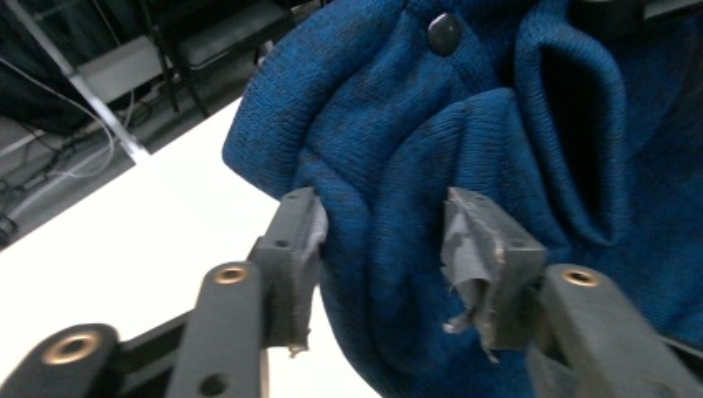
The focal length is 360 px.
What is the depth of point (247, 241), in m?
0.282
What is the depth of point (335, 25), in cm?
12.1
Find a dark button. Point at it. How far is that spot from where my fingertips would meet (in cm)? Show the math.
Where the fingertips would meet: at (382, 223), depth ≈ 11.4 cm
Dark button: at (446, 30), depth ≈ 12.9 cm
Ahead = object depth − fingertip depth = 12.9 − 11.4 = 1.5 cm
Right of the fingertips ≈ 2.5 cm
Down from the fingertips ≈ -6.8 cm
Distance = √(ahead² + right² + down²) = √(1.5² + 2.5² + (-6.8)²) = 7.4 cm
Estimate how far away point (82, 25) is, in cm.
160.4
